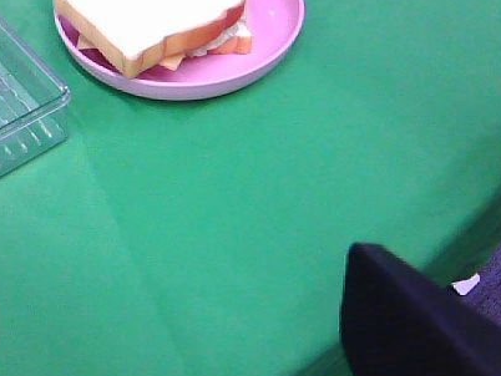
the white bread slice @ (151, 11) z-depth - 48.7 centimetres
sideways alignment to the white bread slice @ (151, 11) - left: 0.5 centimetres
